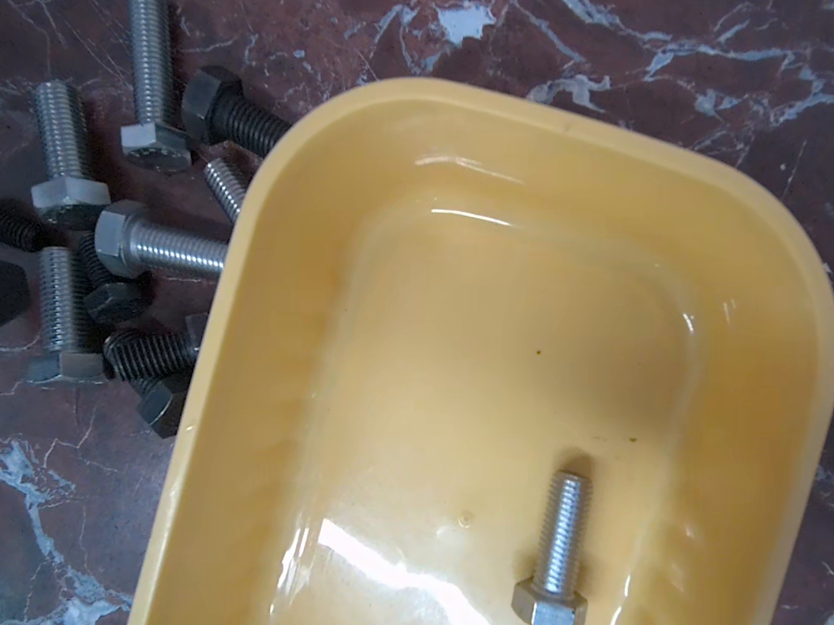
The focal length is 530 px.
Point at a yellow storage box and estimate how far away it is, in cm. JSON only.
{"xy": [484, 333], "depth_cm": 20.3}
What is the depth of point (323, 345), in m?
0.199
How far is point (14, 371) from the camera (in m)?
0.220
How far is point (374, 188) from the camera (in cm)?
18.2
